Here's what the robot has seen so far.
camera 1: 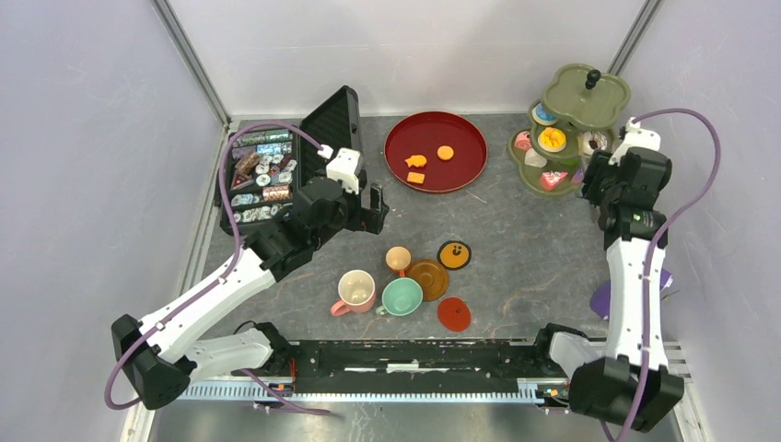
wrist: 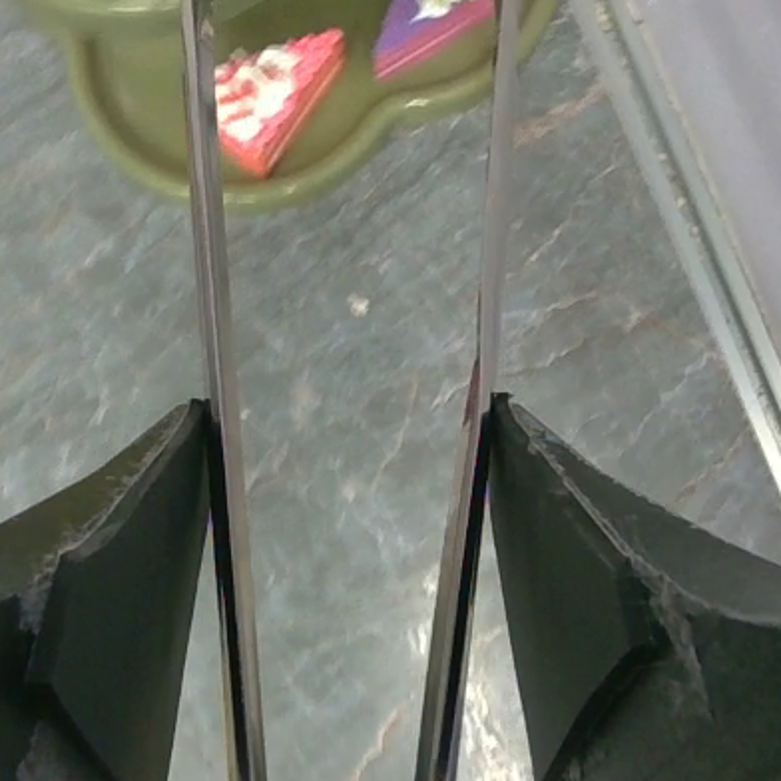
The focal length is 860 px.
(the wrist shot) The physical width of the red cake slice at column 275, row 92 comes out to 4.2 centimeters.
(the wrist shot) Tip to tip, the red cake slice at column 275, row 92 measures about 6.1 centimeters.
